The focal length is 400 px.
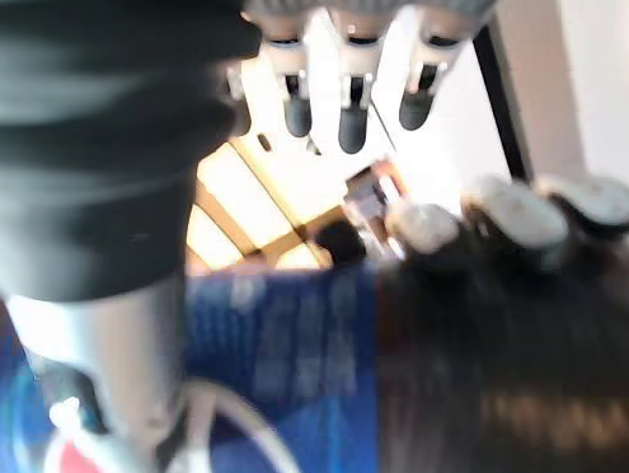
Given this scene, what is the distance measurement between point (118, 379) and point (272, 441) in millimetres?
33

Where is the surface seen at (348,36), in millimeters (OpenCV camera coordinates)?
(11, -65, 131)

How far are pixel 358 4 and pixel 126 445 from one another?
0.096 m

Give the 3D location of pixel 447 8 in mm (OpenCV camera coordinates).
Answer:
(29, -49, 87)

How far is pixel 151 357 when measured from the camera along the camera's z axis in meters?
0.069

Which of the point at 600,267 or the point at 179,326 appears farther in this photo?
the point at 600,267

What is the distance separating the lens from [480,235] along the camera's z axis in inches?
4.06

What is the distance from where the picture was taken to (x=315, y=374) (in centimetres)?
8.4

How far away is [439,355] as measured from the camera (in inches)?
3.23

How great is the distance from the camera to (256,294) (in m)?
0.097

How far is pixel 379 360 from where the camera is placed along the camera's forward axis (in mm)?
83

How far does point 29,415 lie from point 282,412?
5.6 cm

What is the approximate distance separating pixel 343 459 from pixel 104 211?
6.2 centimetres

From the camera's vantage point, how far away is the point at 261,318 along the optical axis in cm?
9.2

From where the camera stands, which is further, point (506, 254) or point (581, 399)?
point (506, 254)

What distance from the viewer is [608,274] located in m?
0.096

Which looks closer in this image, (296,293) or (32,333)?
(32,333)
